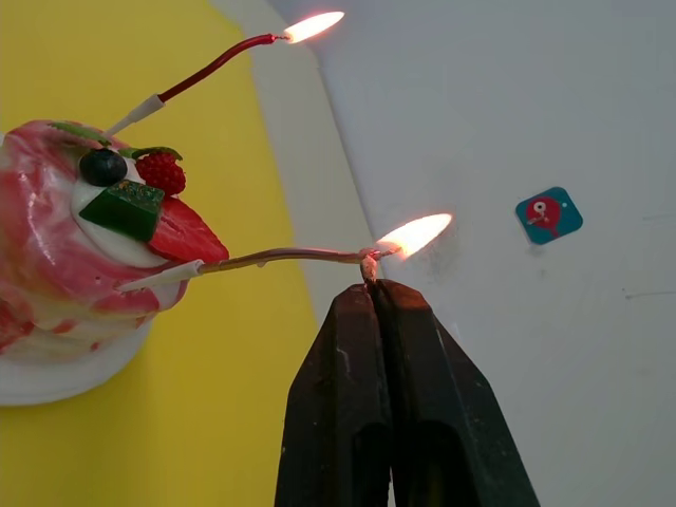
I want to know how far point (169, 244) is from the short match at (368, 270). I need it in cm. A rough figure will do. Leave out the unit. 9
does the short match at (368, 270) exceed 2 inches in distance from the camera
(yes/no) yes
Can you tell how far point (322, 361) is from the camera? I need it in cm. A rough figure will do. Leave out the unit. 7
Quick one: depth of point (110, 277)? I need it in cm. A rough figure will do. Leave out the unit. 14
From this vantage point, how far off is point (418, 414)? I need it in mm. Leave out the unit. 60
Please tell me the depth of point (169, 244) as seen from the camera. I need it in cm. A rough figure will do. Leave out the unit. 15
